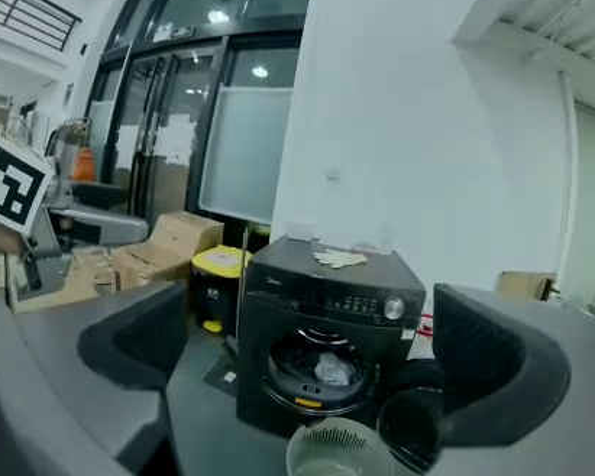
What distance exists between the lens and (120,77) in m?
1.901

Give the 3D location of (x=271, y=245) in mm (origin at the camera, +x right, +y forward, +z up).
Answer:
(-111, 950, -32)

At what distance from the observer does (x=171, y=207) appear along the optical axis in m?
2.125

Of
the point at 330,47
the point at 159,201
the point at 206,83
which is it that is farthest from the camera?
the point at 159,201

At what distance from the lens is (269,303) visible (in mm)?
751

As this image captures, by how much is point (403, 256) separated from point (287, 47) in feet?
6.999

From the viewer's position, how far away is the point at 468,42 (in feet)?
3.090

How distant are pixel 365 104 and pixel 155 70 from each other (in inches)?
96.02

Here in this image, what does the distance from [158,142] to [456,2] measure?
10.022ft

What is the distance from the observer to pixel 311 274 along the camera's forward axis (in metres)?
0.711

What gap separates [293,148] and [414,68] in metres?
1.073

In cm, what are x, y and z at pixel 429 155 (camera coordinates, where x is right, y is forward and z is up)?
(88.6, 124.2, 51.4)

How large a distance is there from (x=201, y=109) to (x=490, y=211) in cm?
263.3

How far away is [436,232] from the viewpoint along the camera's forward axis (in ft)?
4.408

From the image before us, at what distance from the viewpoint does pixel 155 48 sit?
5.676ft

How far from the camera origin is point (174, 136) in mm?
1961

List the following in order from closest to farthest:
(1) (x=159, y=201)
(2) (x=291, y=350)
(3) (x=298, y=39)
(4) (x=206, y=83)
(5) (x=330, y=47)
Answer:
(2) (x=291, y=350)
(5) (x=330, y=47)
(3) (x=298, y=39)
(4) (x=206, y=83)
(1) (x=159, y=201)

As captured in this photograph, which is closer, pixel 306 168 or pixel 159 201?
pixel 306 168

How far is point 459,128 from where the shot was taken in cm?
114.8

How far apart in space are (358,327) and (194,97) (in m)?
2.401

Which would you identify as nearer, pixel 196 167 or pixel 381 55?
pixel 381 55

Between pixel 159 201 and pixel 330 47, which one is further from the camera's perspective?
pixel 159 201

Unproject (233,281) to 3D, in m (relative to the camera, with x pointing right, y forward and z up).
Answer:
(-0.402, 1.403, -0.284)
